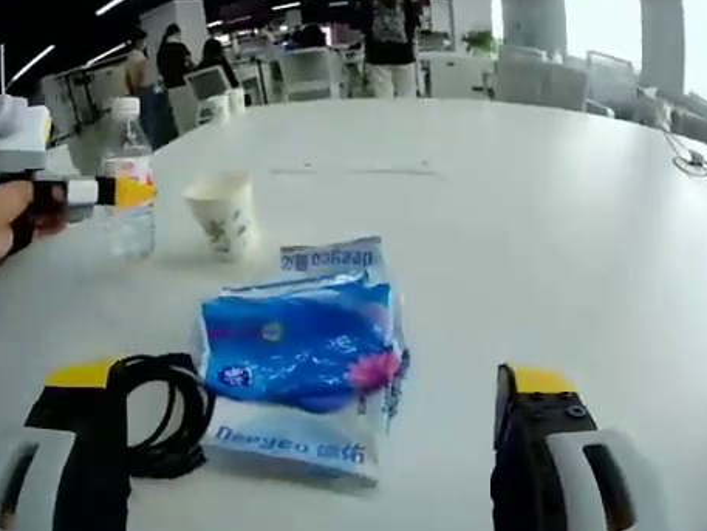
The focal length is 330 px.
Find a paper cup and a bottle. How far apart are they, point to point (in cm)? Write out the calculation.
Paper cup: pixel (222, 202), depth ≈ 30.6 cm
Bottle: pixel (126, 157), depth ≈ 29.3 cm
Difference across the image ≈ 11.4 cm
Depth difference = 30.6 - 29.3 = 1.3 cm
Total distance = √(difference across the image² + depth difference²) = √(11.4² + 1.3²) = 11.5 cm
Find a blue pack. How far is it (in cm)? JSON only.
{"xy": [308, 342], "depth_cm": 21.4}
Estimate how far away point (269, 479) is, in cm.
15.2
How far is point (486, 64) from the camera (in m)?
2.46
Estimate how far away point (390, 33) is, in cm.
206.3
